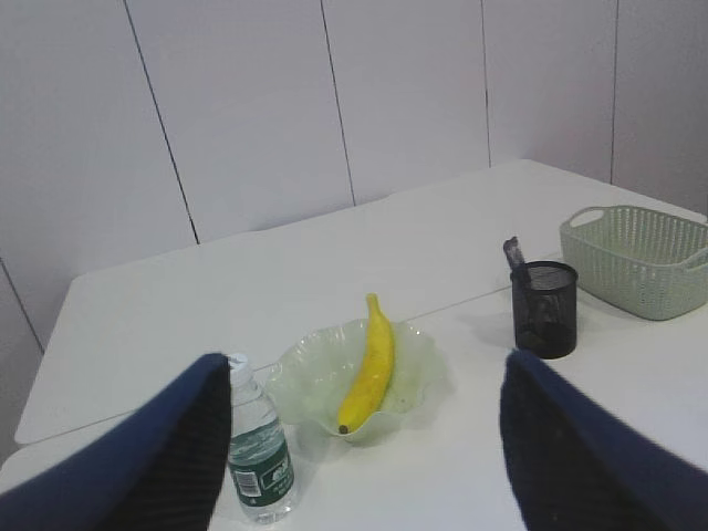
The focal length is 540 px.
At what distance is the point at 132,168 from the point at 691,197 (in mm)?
1669

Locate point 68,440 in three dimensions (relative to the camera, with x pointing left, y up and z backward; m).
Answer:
(0.373, -0.251, -0.713)

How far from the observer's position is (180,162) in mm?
1219

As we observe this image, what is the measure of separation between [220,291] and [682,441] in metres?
0.782

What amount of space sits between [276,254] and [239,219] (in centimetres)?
19.4

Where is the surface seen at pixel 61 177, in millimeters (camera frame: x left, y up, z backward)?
(619, 147, -1155)

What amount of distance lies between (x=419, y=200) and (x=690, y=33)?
0.917 m

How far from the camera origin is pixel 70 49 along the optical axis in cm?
106.9

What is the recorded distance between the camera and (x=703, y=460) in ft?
1.741

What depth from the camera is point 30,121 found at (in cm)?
109.6

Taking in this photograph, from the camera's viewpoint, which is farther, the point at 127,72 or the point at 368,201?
the point at 368,201

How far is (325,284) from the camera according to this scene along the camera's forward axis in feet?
3.332

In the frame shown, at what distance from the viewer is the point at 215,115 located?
1.204 metres

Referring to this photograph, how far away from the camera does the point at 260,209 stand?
1.327 metres

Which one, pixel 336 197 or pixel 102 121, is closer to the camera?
pixel 102 121

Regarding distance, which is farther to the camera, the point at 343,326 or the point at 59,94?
the point at 59,94

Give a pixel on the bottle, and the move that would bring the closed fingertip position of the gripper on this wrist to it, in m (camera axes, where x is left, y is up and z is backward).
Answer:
(260, 466), offset (0.090, -0.172, -0.389)

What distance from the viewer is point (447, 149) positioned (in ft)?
4.707
